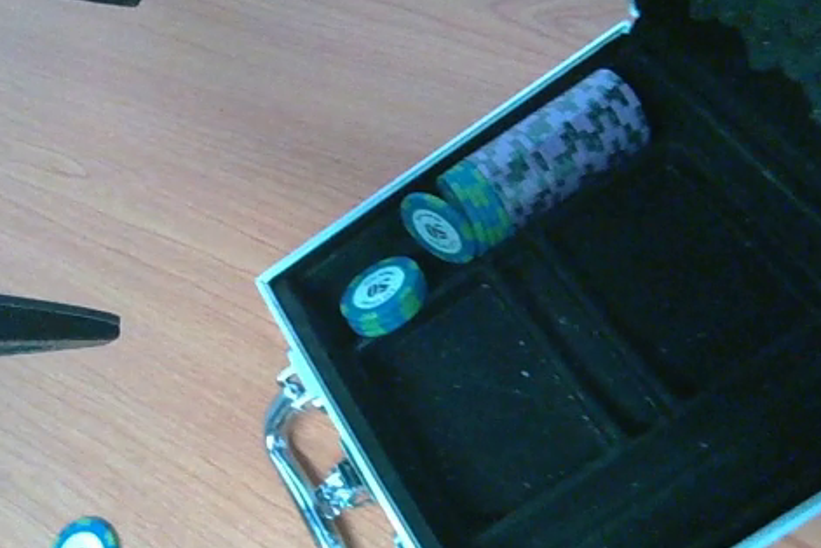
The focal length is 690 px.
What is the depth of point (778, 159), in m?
0.25
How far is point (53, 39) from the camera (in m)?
0.46
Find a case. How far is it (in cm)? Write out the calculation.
Position in the image: (623, 400)
Edge pixels: (430, 157), (769, 542)
Size in the image = sqrt((769 - 430)**2 + (542 - 157)**2) = 513 px
True size ~ 20.3 cm
Depth = focal length * true size / size in the image = 690 * 20.3 / 513 = 27.3 cm
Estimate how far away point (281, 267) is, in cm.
31.4
